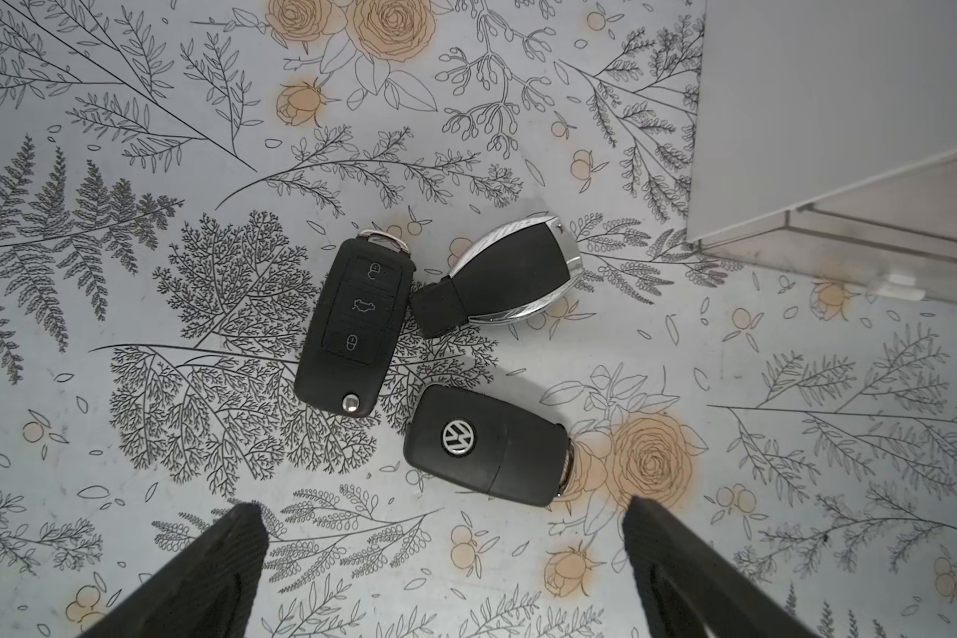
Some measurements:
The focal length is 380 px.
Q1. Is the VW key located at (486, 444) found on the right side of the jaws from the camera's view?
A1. yes

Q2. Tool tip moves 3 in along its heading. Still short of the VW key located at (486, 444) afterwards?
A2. no

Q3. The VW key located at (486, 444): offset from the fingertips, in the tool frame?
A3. right: 0.7 in / down: 0.9 in / forward: 1.8 in

